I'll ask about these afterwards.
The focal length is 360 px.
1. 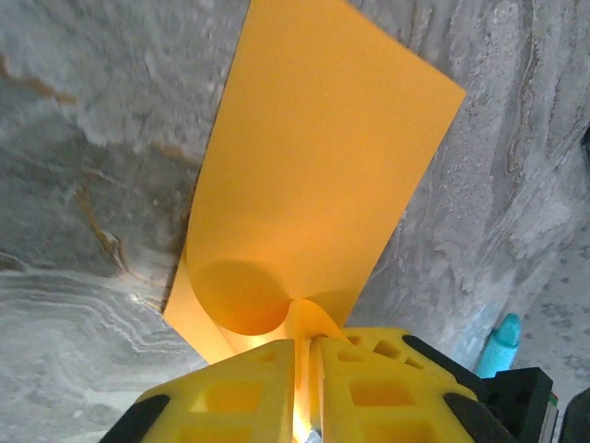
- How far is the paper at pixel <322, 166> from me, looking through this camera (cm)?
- approx. 11.9 centimetres
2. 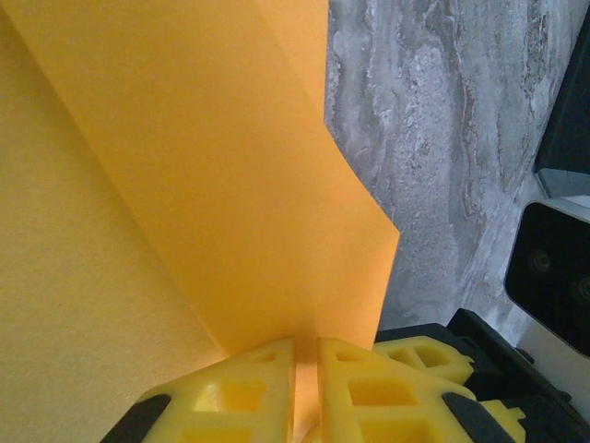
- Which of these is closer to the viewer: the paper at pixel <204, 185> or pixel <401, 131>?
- the paper at pixel <204, 185>
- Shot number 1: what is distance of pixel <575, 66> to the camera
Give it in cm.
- approx. 22.6 centimetres
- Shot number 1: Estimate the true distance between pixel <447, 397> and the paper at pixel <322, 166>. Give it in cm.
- approx. 7.7 centimetres
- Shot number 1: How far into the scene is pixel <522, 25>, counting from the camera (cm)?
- approx. 16.1 centimetres
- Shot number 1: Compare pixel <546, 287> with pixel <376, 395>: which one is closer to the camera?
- pixel <376, 395>
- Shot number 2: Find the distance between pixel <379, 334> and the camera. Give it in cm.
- approx. 13.9 centimetres
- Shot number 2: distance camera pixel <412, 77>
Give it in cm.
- approx. 13.2 centimetres
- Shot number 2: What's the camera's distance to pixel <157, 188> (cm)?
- approx. 6.9 centimetres
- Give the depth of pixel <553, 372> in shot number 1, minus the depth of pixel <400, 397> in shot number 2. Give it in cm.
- 52.2 centimetres
